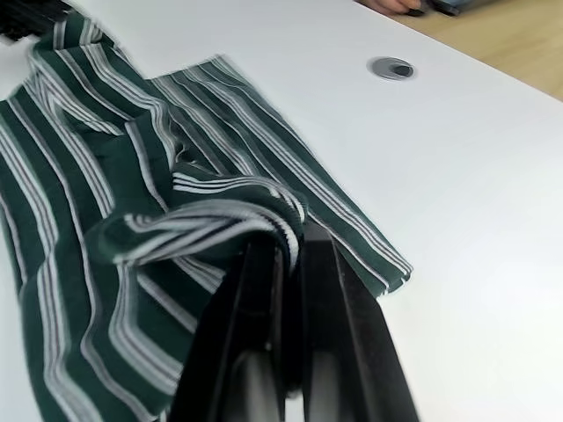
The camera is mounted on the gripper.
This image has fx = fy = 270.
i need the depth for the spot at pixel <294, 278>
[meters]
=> Somewhere near 0.070 m.
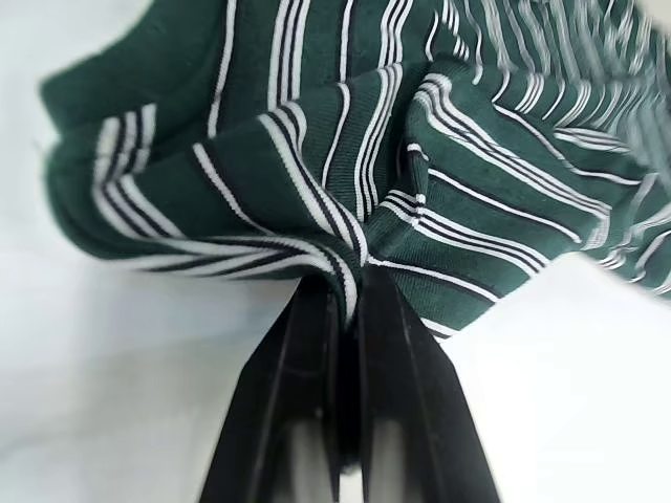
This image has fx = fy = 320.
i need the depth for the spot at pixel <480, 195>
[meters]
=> Somewhere near 0.131 m.
